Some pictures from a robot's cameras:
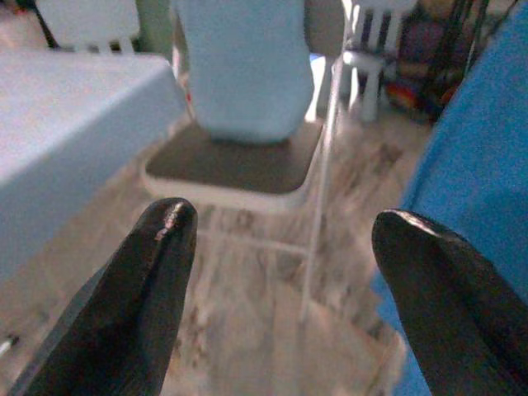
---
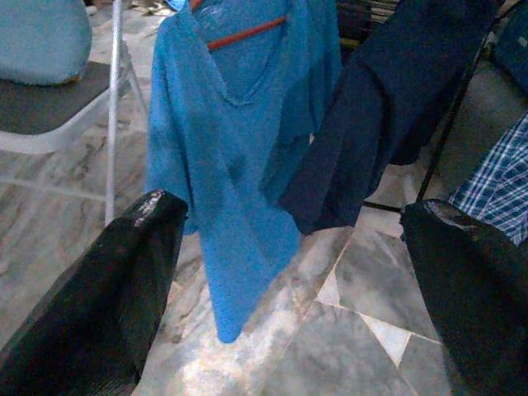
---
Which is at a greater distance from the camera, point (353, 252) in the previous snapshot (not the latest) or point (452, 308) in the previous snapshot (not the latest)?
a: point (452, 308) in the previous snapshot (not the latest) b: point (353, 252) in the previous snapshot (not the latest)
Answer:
b
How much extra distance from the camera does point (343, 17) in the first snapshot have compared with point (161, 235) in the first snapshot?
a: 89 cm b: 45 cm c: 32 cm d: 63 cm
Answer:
d
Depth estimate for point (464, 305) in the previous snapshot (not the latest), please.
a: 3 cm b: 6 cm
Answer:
b
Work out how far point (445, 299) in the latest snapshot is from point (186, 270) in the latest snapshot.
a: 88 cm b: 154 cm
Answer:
a
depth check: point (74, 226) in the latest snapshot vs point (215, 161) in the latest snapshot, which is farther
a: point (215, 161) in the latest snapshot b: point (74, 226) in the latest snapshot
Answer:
b
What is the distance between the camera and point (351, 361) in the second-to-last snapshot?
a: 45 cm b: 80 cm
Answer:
b
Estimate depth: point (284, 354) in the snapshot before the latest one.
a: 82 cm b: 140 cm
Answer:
a
